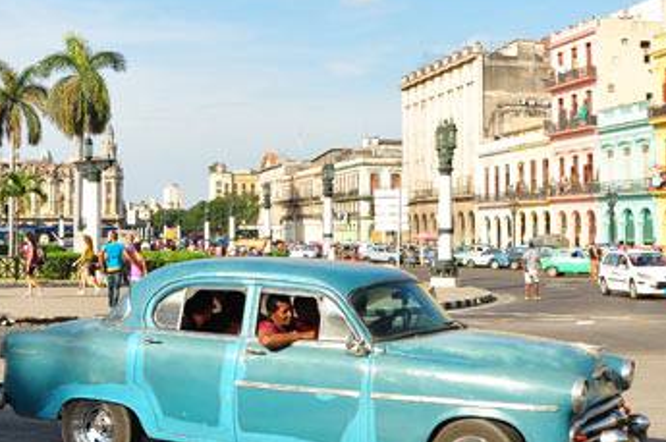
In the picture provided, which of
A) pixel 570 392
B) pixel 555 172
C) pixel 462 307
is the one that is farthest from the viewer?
pixel 555 172

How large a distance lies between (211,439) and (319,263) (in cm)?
146

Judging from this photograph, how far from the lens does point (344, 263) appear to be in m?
8.43

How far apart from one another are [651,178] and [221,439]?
62332 mm

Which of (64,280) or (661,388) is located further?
(64,280)

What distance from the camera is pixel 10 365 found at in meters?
8.67

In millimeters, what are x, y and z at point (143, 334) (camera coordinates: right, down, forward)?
(-1386, 831, 8117)

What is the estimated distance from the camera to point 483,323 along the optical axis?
22398mm

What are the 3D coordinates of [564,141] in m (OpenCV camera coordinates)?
(15.84, -5.45, 76.21)

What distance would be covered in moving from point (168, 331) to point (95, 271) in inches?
1090

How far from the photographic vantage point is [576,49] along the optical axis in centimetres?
7596

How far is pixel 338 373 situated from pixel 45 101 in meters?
48.8

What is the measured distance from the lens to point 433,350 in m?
7.29

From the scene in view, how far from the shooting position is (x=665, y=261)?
32.7 meters

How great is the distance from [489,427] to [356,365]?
0.95 metres

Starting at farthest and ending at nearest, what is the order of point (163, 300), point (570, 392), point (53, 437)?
point (53, 437)
point (163, 300)
point (570, 392)

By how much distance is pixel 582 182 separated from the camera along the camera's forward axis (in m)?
73.4

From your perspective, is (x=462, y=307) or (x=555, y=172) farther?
(x=555, y=172)

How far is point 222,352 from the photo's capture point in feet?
25.5

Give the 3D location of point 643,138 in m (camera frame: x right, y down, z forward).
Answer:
(18.83, -5.07, 67.70)

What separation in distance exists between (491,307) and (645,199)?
42.6 m

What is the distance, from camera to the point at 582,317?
2421 cm
